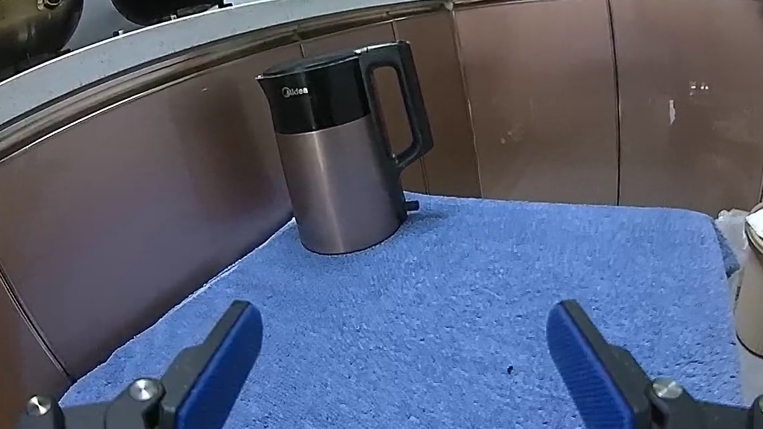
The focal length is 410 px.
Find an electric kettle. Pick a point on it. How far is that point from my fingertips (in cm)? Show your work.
Where the fingertips would meet: at (405, 298), depth ≈ 13.1 cm
Electric kettle: at (344, 149), depth ≈ 47.9 cm
Forward = object depth - fingertip depth = 47.9 - 13.1 = 34.8 cm
Right of the fingertips ≈ -7.2 cm
Down from the fingertips ≈ -8.3 cm
Total distance = √(forward² + right² + down²) = √(34.8² + (-7.2)² + (-8.3)²) = 36.5 cm
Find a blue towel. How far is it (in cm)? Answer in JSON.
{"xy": [445, 383], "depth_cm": 29.7}
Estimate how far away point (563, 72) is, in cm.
100.5
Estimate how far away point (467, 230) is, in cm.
50.6
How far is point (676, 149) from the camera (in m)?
0.918
